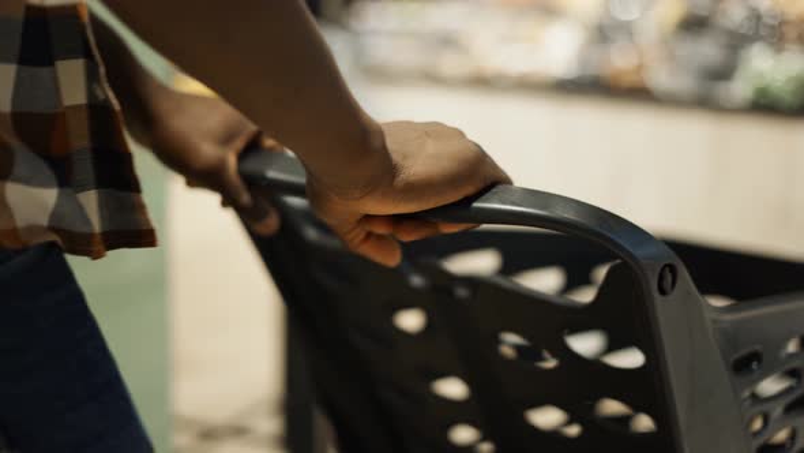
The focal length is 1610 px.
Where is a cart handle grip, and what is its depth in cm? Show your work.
Pixel: (489, 210)
Endpoints: (240, 165), (673, 255)
Apparent size = √((673 - 240)² + (255 - 165)²) = 442 px
True size ≈ 33.0 cm
Distance from the camera = focal length × true size / apparent size = 1610 × 33.0 / 442 = 120.2 cm
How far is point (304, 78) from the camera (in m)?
1.16
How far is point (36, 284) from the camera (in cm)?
121.8
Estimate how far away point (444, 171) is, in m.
1.23
